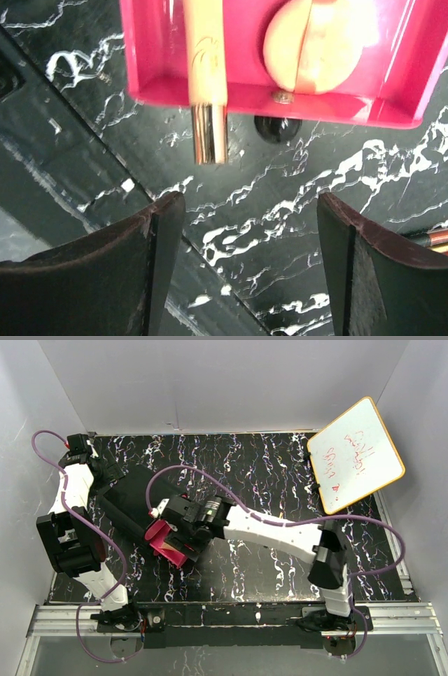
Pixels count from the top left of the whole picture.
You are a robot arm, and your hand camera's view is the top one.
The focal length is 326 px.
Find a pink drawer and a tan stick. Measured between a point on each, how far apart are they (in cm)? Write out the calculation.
Pink drawer: pixel (398, 67), depth ≈ 20.7 cm
Tan stick: pixel (206, 60), depth ≈ 15.4 cm
Difference across the image ≈ 11.4 cm
Depth difference = 20.7 - 15.4 = 5.3 cm
Straight-line distance = √(difference across the image² + depth difference²) = √(11.4² + 5.3²) = 12.6 cm
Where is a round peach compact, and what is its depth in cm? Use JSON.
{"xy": [311, 43], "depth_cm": 18.5}
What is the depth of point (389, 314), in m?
0.07
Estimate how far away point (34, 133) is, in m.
0.28
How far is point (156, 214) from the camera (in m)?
0.11
